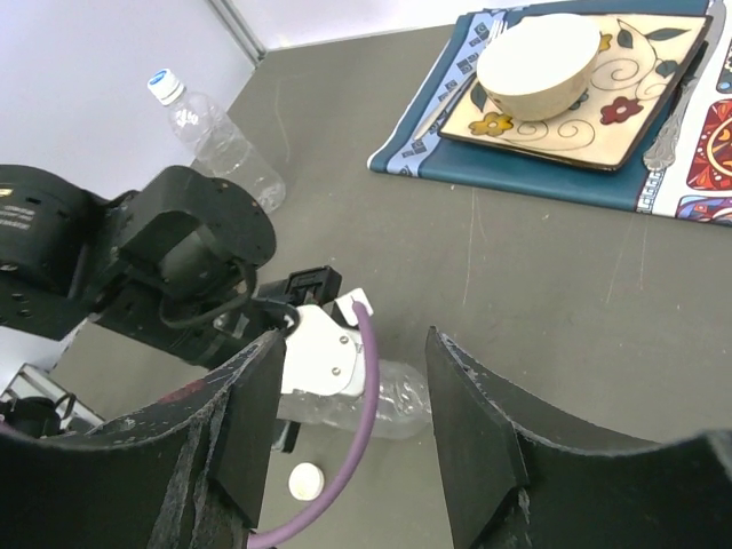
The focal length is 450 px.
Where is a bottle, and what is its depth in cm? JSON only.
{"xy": [201, 125], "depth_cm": 51.7}
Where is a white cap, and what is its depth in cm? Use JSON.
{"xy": [164, 85], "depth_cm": 47.7}
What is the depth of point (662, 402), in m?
0.32
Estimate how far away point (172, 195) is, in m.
0.22
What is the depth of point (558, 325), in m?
0.38
